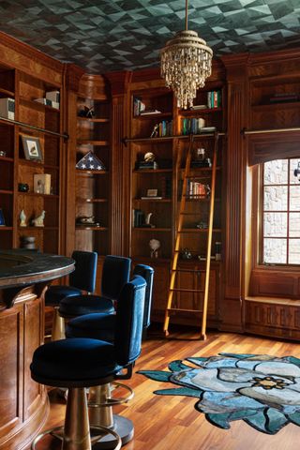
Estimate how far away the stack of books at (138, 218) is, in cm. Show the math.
Edge pixels: (138, 209), (138, 227)
True span ≈ 25.4 cm
Span in the image = 227 − 209 = 18 px
Focal length ≈ 470 px
Depth = focal length × true span ÷ span in the image = 470 × 25.4 ÷ 18 = 663.2 cm
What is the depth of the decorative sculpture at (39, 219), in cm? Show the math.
Edge pixels: (42, 210), (42, 227)
True span ≈ 21.3 cm
Span in the image = 227 − 210 = 17 px
Depth = focal length × true span ÷ span in the image = 470 × 21.3 ÷ 17 = 588.9 cm
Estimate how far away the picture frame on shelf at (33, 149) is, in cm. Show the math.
Edge pixels: (29, 136), (33, 160)
True span ≈ 31.3 cm
Span in the image = √((33 − 29)² + (160 − 136)²) = 24 px
Depth = focal length × true span ÷ span in the image = 470 × 31.3 ÷ 24 = 613.0 cm
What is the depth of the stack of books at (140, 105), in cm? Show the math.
Edge pixels: (137, 97), (137, 116)
True span ≈ 26.1 cm
Span in the image = 116 − 97 = 19 px
Depth = focal length × true span ÷ span in the image = 470 × 26.1 ÷ 19 = 645.6 cm
